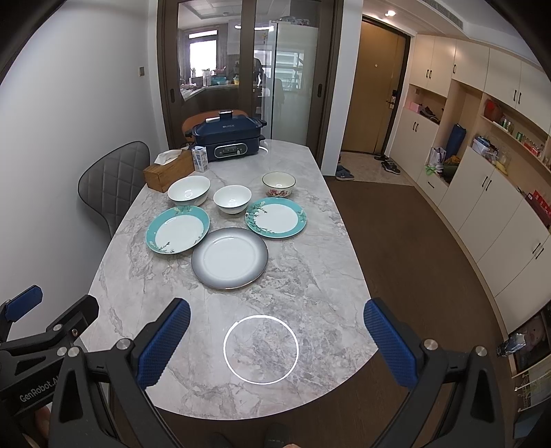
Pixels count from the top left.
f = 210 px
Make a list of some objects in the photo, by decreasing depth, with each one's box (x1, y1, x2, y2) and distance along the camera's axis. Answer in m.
- shoe: [381, 161, 401, 174], 2.740 m
- orange chair: [182, 110, 248, 143], 1.143 m
- gray leather chair: [78, 141, 150, 238], 0.824 m
- white bowl: [262, 172, 296, 197], 0.744 m
- white bowl: [167, 175, 210, 206], 0.734 m
- wooden tissue box: [143, 150, 195, 193], 0.705 m
- white bowl: [213, 185, 252, 214], 0.684 m
- teal rimmed plate: [245, 197, 306, 238], 0.675 m
- teal rimmed plate: [146, 205, 210, 254], 0.618 m
- gray rimmed plate: [191, 227, 268, 289], 0.545 m

